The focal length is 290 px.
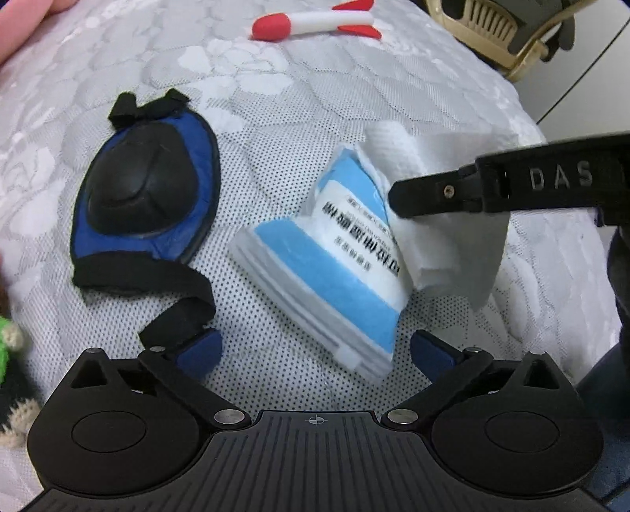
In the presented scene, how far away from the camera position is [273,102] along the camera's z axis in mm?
198

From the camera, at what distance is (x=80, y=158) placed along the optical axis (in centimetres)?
14.4

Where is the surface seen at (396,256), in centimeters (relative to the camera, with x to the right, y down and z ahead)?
(3.9, -0.2, 13.9)

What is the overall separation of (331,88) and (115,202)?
0.194m

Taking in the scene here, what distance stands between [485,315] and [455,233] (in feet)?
0.276

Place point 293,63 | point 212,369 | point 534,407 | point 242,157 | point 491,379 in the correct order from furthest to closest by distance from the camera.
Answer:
1. point 293,63
2. point 242,157
3. point 212,369
4. point 491,379
5. point 534,407

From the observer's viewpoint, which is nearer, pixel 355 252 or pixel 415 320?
pixel 355 252

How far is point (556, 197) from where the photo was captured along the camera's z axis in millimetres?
72

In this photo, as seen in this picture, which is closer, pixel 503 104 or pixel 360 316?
pixel 360 316

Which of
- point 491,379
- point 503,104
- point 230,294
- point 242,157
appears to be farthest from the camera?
point 503,104

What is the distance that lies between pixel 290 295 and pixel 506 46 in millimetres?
943

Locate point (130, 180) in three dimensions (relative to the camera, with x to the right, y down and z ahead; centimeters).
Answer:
(-9.2, -4.0, 12.2)

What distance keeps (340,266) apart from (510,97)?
448 millimetres

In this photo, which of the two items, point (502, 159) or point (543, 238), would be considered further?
point (543, 238)

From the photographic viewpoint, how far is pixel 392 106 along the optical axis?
0.764ft

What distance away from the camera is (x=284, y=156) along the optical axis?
18.0 cm

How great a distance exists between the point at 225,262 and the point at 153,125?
0.316 feet

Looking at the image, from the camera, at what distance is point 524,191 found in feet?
0.270

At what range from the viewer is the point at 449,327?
0.533ft

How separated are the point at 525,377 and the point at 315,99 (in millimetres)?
228

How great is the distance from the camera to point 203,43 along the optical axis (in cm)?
21.5

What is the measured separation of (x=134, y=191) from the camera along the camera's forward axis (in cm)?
12.1

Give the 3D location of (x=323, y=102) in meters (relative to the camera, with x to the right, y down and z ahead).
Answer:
(0.006, -0.127, 0.211)
